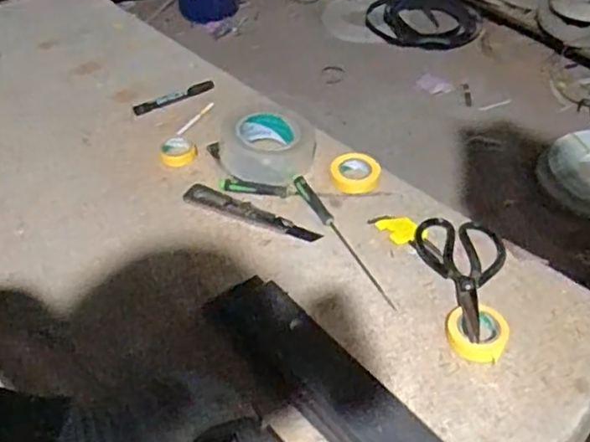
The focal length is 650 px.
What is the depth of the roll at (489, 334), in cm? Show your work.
Edges: (445, 334), (509, 334)
Real size parallel to the image plane ~ 6.7 cm
Size in the image = 509 - 445 = 64 px
Depth = focal length * real size / size in the image = 650 * 6.7 / 64 = 68.0 cm
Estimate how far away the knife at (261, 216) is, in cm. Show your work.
Edges: (186, 190), (319, 238)
Real size parallel to the image plane ~ 17.6 cm
Size in the image = sqrt((319 - 186)**2 + (238 - 190)**2) = 141 px
Depth = focal length * real size / size in the image = 650 * 17.6 / 141 = 81.1 cm
